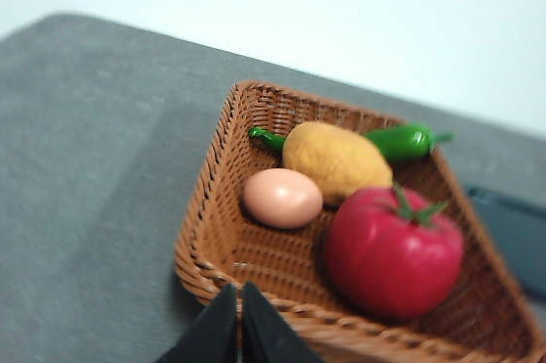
Query: Splitting the photo down the middle, which half would be safe to throw away if the part of the brown wicker basket seen at <481, 340> is needed, right or left?
Result: Left
Query: Pushing the brown wicker basket seen at <481, 340> rightward: does that bring it nearer the image centre?
Result: No
